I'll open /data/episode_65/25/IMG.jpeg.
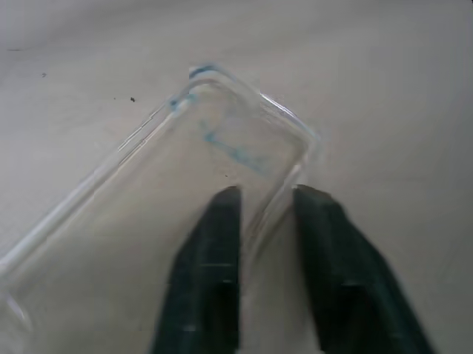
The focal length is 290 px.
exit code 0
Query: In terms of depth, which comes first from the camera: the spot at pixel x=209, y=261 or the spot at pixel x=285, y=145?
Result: spot at pixel x=209, y=261
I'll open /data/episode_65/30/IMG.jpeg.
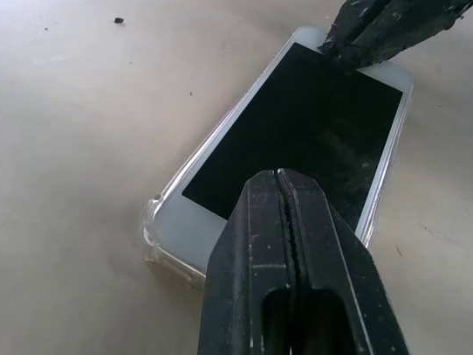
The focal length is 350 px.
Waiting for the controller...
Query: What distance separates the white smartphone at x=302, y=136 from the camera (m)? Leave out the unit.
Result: 0.124
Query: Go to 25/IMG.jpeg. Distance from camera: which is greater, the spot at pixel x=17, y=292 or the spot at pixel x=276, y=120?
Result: spot at pixel x=276, y=120
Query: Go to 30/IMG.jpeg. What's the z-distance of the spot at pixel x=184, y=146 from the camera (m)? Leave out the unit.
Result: 0.111
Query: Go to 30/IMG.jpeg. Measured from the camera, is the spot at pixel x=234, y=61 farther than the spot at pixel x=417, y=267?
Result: yes
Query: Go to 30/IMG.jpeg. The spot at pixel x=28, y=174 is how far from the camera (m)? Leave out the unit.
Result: 0.096
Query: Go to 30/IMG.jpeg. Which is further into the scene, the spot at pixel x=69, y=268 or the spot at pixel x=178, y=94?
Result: spot at pixel x=178, y=94
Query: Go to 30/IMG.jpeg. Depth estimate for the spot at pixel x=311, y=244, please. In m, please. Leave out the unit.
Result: 0.062
